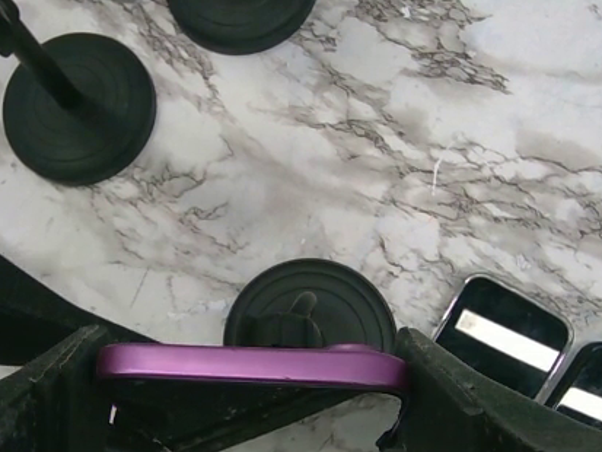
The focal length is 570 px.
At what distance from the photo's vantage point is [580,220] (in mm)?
379

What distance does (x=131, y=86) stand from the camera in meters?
0.40

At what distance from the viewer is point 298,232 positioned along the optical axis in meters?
0.39

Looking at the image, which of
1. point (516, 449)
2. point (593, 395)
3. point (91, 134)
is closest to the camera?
point (516, 449)

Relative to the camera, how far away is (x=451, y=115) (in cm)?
40.0

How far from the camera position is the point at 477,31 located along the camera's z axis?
41.2 cm

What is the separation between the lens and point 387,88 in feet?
1.34

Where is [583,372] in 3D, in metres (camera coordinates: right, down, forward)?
(0.172, 0.090, 0.348)

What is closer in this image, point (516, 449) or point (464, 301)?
point (516, 449)

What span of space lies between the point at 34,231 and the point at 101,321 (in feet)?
0.91

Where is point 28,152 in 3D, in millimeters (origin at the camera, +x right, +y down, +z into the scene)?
(-193, -52, 399)

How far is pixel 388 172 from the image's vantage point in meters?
0.39

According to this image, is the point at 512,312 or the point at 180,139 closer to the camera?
the point at 512,312

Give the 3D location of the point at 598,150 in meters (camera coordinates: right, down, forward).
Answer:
(0.196, -0.049, 0.388)

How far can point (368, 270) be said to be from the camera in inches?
14.99

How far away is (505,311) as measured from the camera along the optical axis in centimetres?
35.8

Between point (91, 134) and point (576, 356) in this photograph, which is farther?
point (91, 134)

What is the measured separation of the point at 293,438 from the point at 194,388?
34 mm

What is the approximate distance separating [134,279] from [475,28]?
29.4 cm

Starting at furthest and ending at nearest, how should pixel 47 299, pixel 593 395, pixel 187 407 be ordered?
pixel 593 395
pixel 47 299
pixel 187 407

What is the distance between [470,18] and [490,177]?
0.12 metres

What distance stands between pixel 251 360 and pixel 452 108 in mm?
324

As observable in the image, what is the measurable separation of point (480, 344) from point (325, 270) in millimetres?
107
